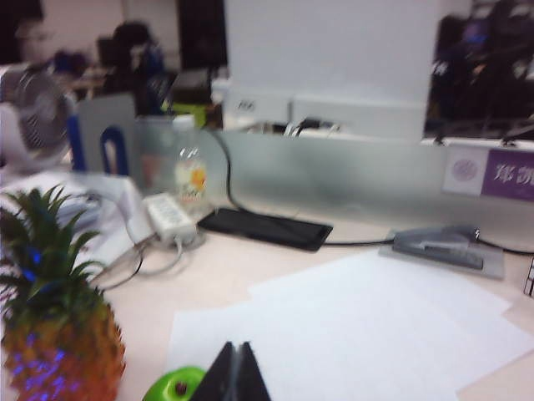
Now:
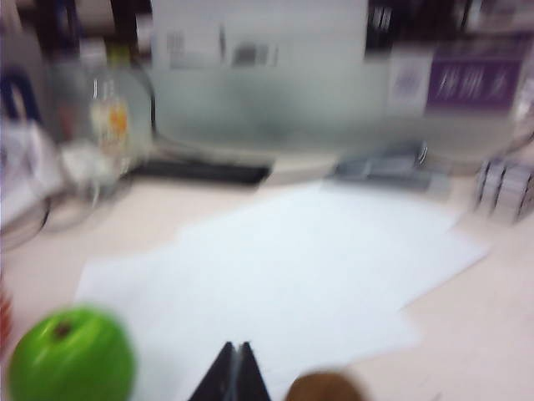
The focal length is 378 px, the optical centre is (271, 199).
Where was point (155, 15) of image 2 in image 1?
[232, 80]
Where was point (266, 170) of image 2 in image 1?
[326, 231]
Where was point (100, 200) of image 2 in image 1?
[182, 251]
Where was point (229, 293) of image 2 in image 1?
[299, 356]
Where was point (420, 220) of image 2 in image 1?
[473, 303]
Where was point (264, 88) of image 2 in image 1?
[328, 158]
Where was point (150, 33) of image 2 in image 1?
[224, 92]
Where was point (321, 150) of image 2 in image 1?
[377, 218]
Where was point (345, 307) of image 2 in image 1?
[404, 383]
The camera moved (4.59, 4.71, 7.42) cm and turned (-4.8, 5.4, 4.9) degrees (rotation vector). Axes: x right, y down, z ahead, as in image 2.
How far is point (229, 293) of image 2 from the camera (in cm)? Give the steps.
In image 1: (299, 356)
Lens distortion: small
With the camera's turn undone = (299, 356) rotated by (4.8, -5.4, -4.9) degrees = (275, 318)
Disparity in x = 275 - 229 = 46 px
Pixels from centre = 275 - 271 = 4 px
Depth = (focal length * move right - pixels from centre * move ahead) / disparity = (378 * 4.59 - 4 * 7.42) / 46 = (1735.02 - 29.68) / 46 = 1705.34 / 46 = 37.1 cm
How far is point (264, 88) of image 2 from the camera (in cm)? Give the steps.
In image 1: (328, 158)
Lens distortion: small
With the camera's turn undone = (328, 158) rotated by (4.8, -5.4, -4.9) degrees = (287, 123)
Disparity in y = 123 - 88 = 35 px
Pixels from centre = 123 - 199 = -76 px
Depth = (focal length * move down - pixels from centre * move ahead) / disparity = (378 * 4.71 - (-76) * 7.42) / 35 = (1780.38 - (-563.92)) / 35 = 2344.3 / 35 = 67.0 cm
